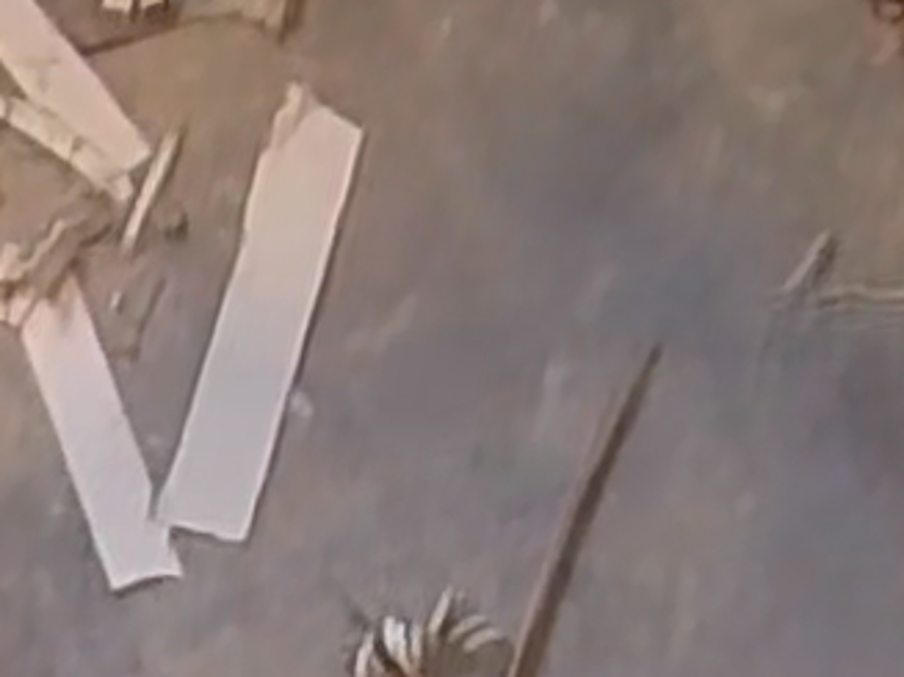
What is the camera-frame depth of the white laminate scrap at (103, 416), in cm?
55.9
